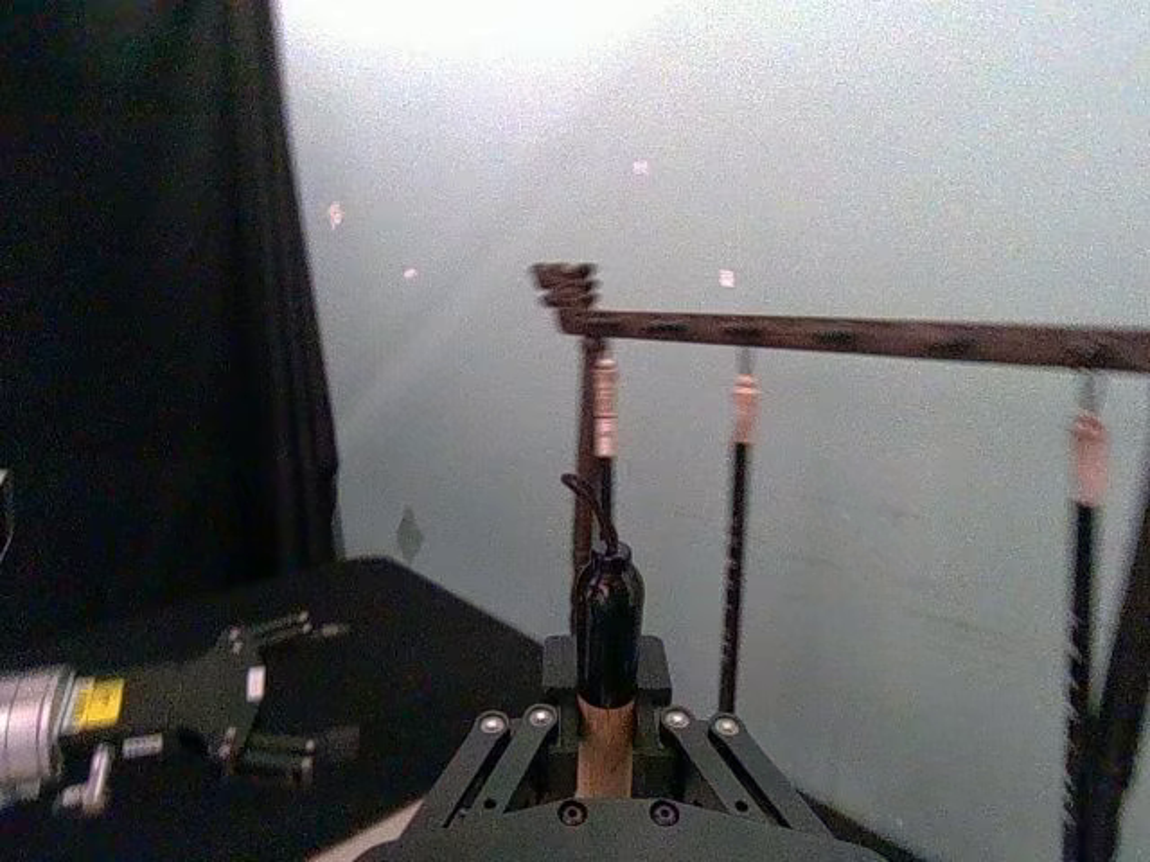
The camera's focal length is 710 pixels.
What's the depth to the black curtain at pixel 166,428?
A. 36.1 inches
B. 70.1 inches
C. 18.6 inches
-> A. 36.1 inches
